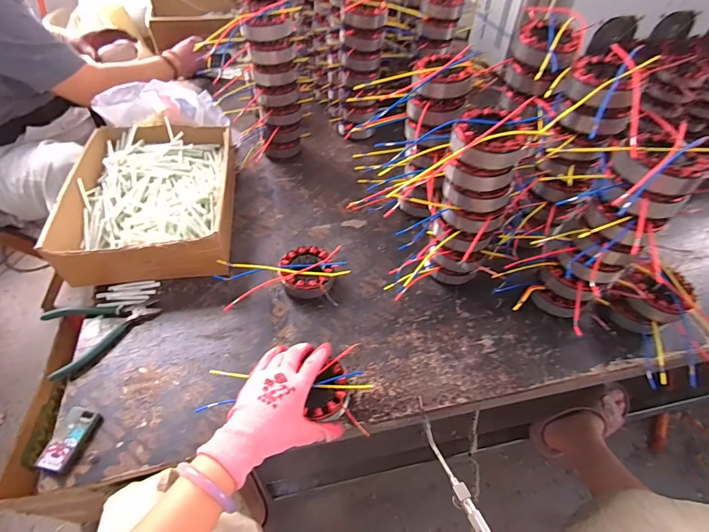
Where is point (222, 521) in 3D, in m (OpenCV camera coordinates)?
(-0.139, 0.270, 0.403)

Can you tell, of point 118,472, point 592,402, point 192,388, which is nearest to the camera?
point 118,472

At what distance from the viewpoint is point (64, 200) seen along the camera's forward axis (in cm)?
58.8

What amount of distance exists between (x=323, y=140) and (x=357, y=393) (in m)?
0.600

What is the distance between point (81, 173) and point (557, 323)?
79.3 centimetres

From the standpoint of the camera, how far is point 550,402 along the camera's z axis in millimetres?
852

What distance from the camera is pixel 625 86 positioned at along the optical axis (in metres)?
0.442

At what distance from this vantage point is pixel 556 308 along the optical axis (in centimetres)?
57.4

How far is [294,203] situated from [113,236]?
1.012 feet

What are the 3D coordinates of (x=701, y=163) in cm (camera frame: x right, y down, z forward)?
(37.2, -10.9, 40.9)

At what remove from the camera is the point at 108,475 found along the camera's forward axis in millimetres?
431

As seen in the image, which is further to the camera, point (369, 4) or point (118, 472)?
point (369, 4)

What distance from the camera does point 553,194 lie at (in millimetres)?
582

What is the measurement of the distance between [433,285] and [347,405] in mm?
250

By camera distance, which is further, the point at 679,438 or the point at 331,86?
the point at 679,438

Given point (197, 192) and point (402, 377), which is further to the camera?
point (197, 192)

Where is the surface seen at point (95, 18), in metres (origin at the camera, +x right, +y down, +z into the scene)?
(-0.780, -0.748, 1.153)

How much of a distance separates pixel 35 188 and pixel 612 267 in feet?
3.272

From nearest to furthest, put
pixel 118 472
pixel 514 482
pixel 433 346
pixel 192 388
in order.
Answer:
pixel 118 472 → pixel 192 388 → pixel 433 346 → pixel 514 482

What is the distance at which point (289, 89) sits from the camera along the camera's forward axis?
729 mm

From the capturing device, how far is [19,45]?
2.309 feet

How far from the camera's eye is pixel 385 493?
3.005 ft

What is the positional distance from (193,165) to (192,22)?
25.28 inches
